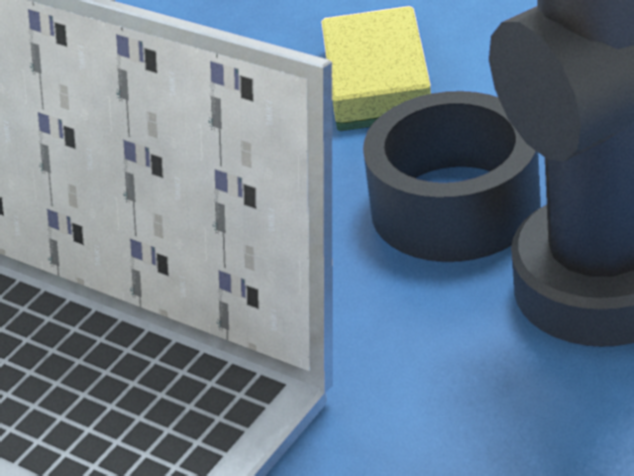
[INFO] farther of point (292, 427) and the sponge seen at (373, 63): The sponge seen at (373, 63).
[INFO] farther of point (112, 276) and point (329, 47): Point (329, 47).
[INFO] the sponge seen at (373, 63) → point (154, 270) length: 245 millimetres.
[INFO] camera depth of point (154, 270): 946 millimetres.
[INFO] spatial distance point (112, 276) to point (292, 427): 146 millimetres.
[INFO] point (18, 272) camera depth: 1015 millimetres.
[INFO] camera-to-point (413, 199) distance: 976 millimetres.
